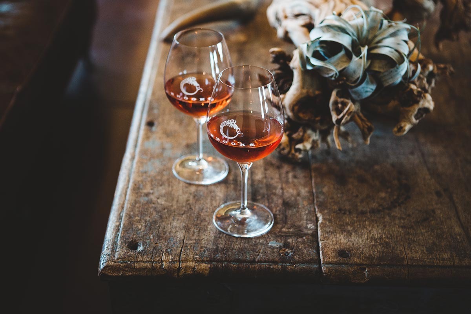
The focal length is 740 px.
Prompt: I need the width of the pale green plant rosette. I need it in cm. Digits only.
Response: 15.3

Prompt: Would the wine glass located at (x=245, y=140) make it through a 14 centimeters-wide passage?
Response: yes

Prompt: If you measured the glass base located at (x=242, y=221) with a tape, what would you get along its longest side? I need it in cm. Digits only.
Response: 7.4

